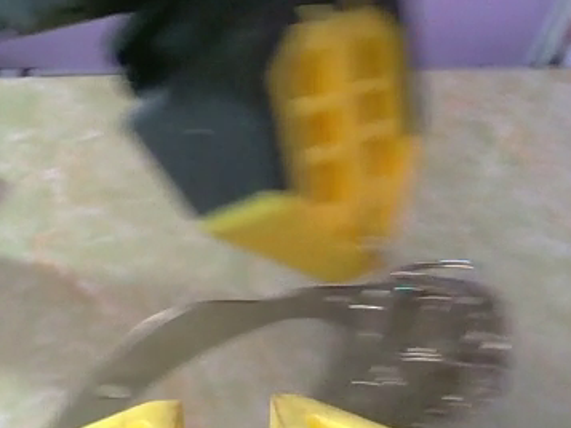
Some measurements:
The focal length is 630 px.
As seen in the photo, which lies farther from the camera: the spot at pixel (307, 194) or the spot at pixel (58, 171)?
The spot at pixel (58, 171)
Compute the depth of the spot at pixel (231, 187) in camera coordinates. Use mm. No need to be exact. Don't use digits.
One hundred thirty-six millimetres
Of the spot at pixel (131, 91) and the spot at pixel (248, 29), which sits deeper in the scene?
The spot at pixel (131, 91)
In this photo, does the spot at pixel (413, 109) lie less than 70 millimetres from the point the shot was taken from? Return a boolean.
False
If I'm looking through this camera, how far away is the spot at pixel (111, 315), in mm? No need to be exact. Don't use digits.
Three hundred sixty-seven millimetres
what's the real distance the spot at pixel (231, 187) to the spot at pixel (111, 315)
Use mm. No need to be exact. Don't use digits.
Two hundred fifty-eight millimetres
